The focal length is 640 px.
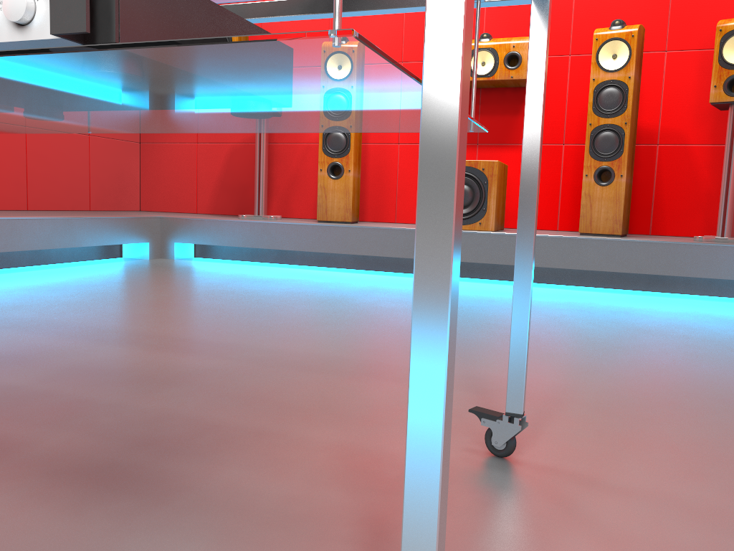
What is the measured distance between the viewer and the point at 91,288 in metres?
2.47

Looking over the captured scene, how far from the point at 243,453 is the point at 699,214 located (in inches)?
130

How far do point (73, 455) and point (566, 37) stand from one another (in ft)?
11.6

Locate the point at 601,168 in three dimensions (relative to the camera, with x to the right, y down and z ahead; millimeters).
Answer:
(1153, -528, 3132)

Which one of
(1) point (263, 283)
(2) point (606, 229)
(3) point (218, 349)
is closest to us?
(3) point (218, 349)

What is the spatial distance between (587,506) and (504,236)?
2.35m

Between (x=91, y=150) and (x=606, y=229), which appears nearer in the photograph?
(x=606, y=229)

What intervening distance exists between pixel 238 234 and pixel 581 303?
6.26ft

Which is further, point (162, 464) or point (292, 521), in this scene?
point (162, 464)

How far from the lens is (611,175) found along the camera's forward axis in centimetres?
313

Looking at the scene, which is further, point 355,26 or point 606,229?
point 355,26

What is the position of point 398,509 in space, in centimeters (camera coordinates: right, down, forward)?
(4, 28, 77)

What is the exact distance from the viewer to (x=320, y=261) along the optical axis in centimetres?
363

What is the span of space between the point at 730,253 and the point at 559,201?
3.69 ft

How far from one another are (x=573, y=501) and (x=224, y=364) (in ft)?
2.76

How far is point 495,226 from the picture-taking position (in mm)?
3281

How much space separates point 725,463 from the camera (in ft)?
3.14

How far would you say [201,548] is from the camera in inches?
26.4

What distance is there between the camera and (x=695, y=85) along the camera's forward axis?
11.2 feet

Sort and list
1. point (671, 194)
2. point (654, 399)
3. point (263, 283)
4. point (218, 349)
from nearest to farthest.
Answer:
1. point (654, 399)
2. point (218, 349)
3. point (263, 283)
4. point (671, 194)

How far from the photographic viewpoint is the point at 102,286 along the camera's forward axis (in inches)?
100.0

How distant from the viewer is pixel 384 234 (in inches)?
129

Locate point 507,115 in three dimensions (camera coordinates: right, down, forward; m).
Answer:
(0.83, -0.95, 3.77)
